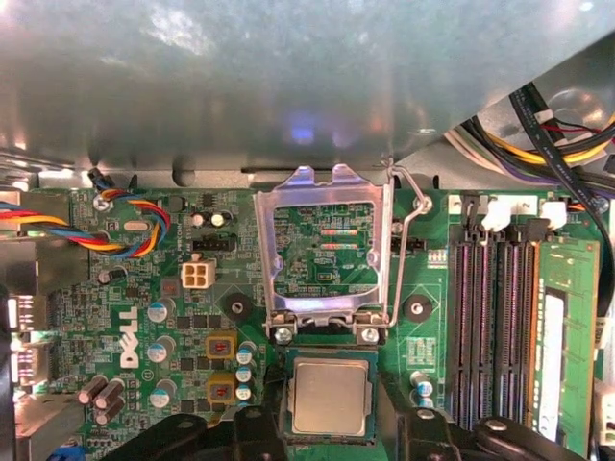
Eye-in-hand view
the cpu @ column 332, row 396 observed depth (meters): 0.153
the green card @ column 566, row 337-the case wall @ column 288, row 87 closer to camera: case wall
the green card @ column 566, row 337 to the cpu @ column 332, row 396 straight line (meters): 0.089
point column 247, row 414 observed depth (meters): 0.106
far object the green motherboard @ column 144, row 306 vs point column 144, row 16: green motherboard @ column 144, row 306
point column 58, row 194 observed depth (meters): 0.157
